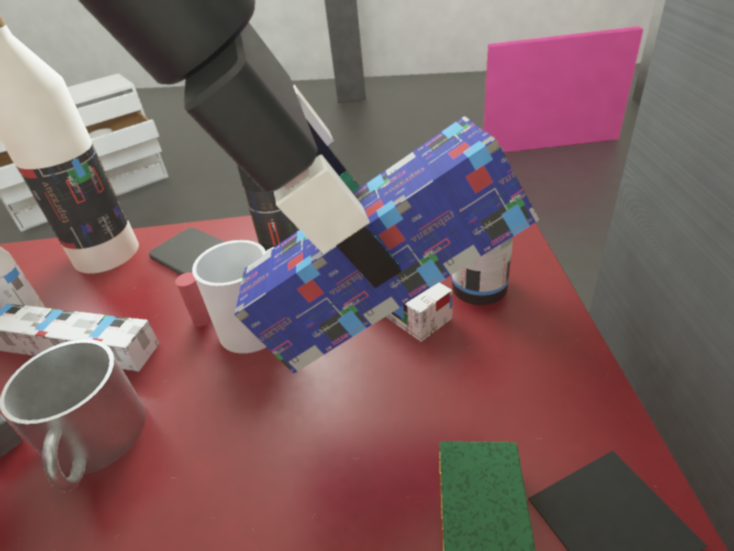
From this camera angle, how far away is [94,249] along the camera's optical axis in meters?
0.665

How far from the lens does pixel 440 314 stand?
534mm

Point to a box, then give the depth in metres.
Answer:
(66, 326), 0.548 metres

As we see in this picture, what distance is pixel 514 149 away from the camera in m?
2.248

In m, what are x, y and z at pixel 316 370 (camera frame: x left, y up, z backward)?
(0.052, -0.096, -0.516)

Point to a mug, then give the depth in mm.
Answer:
(82,426), 418 mm

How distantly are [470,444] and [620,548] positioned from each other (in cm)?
12.2

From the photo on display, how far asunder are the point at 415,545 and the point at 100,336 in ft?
1.226

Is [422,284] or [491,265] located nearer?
[422,284]

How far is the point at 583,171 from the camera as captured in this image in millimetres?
2069

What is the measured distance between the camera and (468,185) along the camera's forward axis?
0.332 meters

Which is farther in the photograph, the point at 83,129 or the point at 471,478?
the point at 83,129

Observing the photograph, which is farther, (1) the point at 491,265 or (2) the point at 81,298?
(2) the point at 81,298

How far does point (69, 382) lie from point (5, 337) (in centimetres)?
13.6

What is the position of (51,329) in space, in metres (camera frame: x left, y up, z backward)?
(0.338, -0.058, -0.546)

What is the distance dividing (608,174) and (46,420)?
209.4 centimetres

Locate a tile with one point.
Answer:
(611, 511)

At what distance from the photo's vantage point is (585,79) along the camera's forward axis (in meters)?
2.074

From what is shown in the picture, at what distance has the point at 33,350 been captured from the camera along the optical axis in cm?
56.3

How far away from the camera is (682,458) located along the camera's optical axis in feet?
2.292
